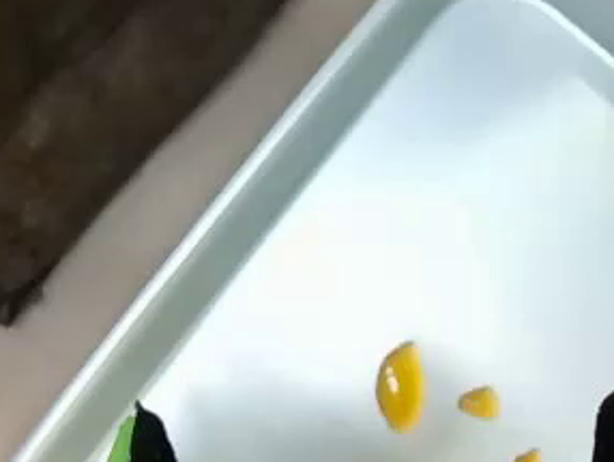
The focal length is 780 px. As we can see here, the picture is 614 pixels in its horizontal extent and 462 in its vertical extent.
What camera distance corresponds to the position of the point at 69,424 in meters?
0.22

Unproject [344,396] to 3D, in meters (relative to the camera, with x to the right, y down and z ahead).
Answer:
(0.012, 0.053, 0.247)

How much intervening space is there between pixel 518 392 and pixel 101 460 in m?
0.14

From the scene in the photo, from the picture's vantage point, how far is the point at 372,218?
0.25 metres

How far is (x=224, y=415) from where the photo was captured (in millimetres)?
243

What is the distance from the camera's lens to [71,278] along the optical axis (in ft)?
0.81

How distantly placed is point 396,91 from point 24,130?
123mm

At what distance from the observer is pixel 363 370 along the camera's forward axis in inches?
9.78

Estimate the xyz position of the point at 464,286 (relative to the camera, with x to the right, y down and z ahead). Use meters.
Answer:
(0.052, 0.019, 0.255)

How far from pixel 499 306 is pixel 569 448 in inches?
2.20

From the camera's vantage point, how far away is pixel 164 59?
0.25 m

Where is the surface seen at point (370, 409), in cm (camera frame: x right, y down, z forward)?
(2.0, 5.7, 24.7)

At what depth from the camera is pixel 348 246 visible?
25.3 cm

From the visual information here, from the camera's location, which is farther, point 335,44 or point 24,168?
point 335,44

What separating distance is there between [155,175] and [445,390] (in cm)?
11.7

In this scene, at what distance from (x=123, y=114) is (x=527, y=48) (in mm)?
141

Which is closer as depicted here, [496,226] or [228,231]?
[228,231]

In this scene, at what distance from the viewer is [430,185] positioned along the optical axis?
258 millimetres

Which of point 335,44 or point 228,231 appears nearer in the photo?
point 228,231

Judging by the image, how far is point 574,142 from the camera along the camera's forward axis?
265 mm

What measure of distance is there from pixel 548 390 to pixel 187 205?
0.14m
